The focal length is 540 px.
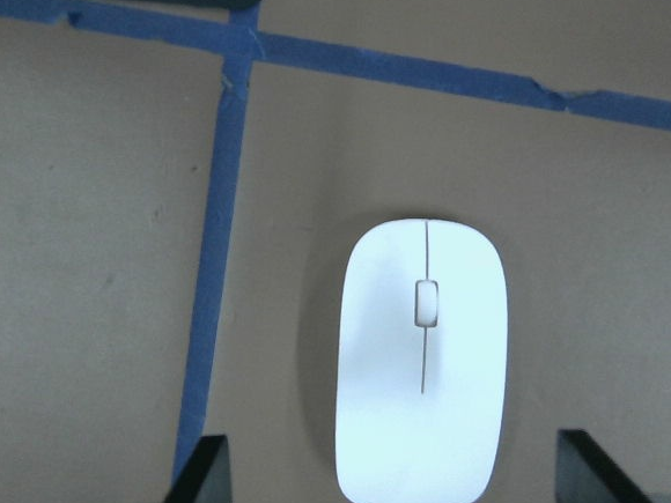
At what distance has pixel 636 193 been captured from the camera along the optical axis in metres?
0.193

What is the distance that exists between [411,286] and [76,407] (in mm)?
138

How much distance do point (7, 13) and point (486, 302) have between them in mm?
194

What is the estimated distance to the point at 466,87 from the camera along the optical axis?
0.188 metres

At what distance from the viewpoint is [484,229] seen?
0.198m

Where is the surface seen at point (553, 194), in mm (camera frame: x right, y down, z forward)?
(80, -21, 194)

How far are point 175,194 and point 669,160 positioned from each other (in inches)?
7.06

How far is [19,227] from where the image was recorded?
20.0 centimetres

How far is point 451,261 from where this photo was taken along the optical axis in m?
0.185

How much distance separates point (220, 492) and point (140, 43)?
0.148 meters

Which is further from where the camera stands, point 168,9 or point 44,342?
point 44,342

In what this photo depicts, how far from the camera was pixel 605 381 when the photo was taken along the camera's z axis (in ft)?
0.675

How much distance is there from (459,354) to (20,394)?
169 mm

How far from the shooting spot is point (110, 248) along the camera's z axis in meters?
0.201

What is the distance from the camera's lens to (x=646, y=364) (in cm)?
20.4

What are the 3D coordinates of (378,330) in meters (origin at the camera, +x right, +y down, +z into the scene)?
(0.015, 0.027, 0.187)

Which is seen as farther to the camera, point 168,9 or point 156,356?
point 156,356

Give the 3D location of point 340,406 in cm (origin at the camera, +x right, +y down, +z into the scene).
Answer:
(0.2, 5.5, 19.0)

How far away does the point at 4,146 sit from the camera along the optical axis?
0.195 m

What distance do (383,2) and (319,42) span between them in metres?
0.025

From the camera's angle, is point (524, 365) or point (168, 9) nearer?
point (168, 9)
